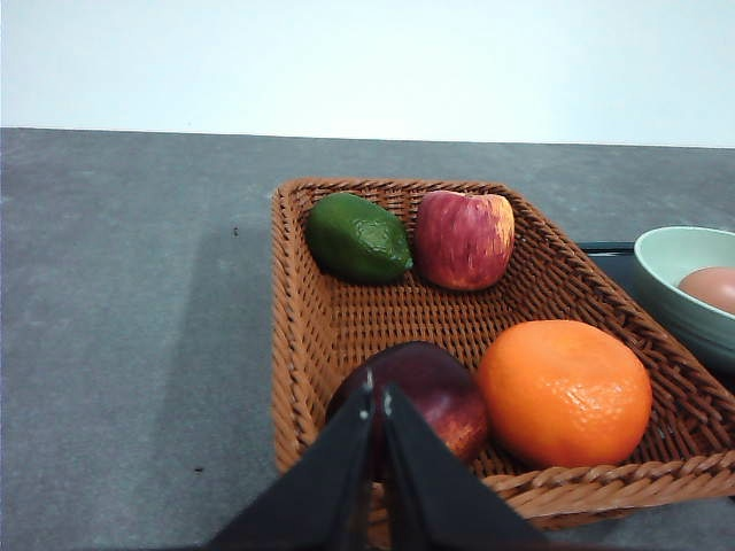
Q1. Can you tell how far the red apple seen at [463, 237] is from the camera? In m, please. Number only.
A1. 0.343

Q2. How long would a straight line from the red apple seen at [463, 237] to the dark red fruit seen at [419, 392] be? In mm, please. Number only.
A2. 158

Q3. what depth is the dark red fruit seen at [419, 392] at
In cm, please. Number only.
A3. 20.7

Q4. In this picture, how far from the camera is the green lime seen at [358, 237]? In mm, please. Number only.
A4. 352

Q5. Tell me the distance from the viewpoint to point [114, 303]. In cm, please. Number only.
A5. 35.3

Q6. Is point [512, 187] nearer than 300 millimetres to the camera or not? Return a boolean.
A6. false

